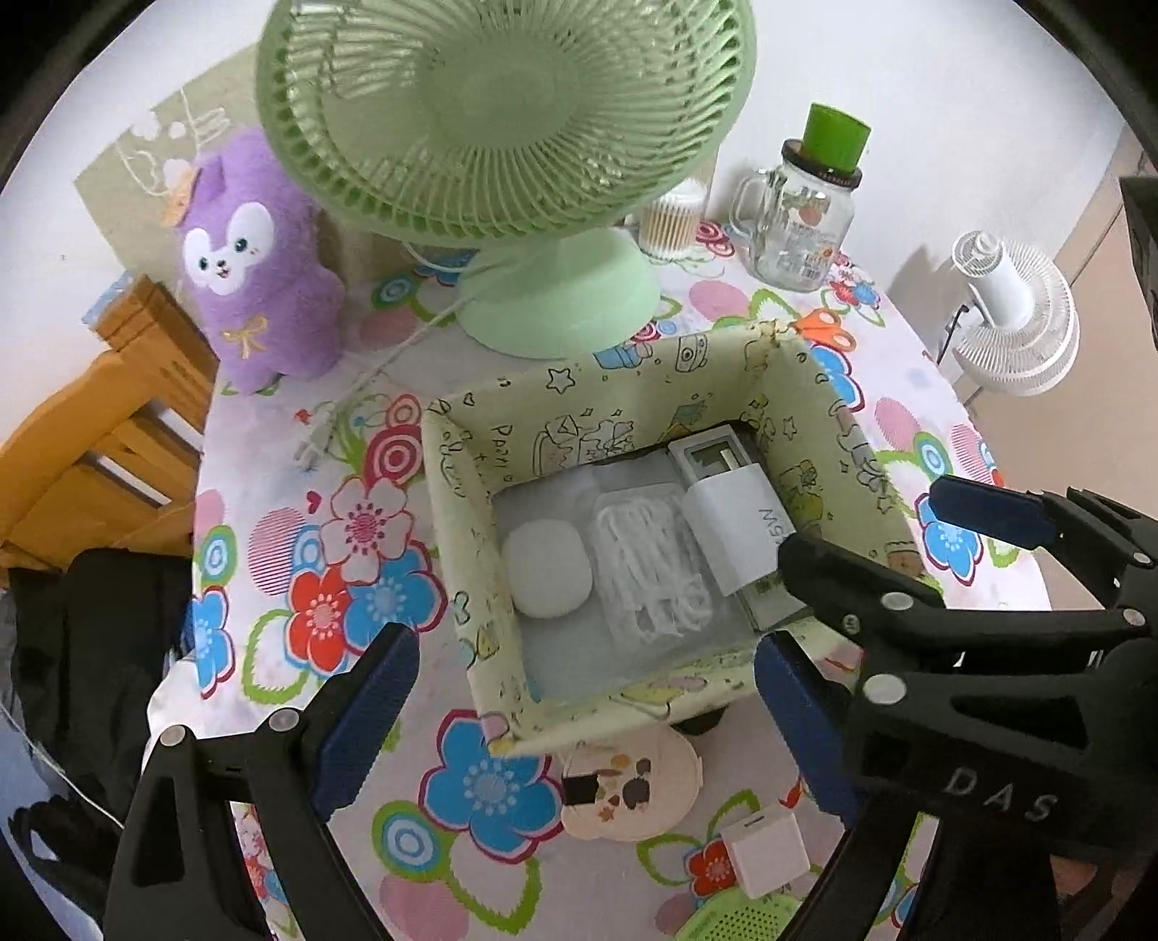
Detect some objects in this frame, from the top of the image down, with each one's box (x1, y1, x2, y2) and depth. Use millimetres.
glass mason jar mug: [730, 140, 862, 292], 284 mm
orange scissors: [793, 308, 857, 354], 339 mm
white power adapter: [682, 463, 794, 596], 205 mm
white cable in bag: [592, 496, 714, 644], 227 mm
beige bear coaster: [562, 722, 703, 843], 200 mm
white charger box: [721, 806, 811, 899], 169 mm

